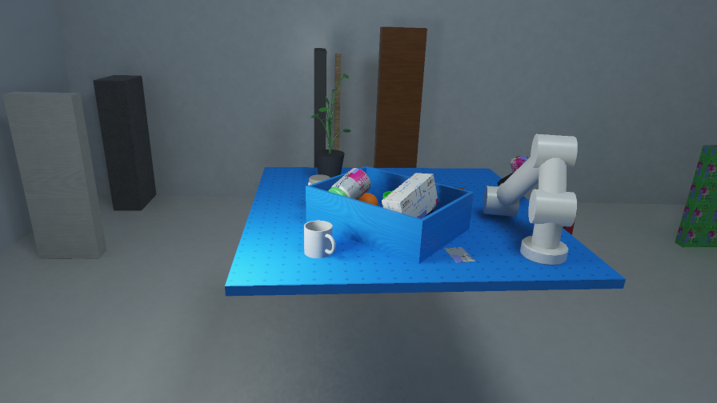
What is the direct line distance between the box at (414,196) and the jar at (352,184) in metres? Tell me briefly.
Looks like 0.19 m.
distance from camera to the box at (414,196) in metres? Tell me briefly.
Estimated at 1.29 m.
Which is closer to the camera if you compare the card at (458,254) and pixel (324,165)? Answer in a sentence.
The card at (458,254) is closer to the camera.
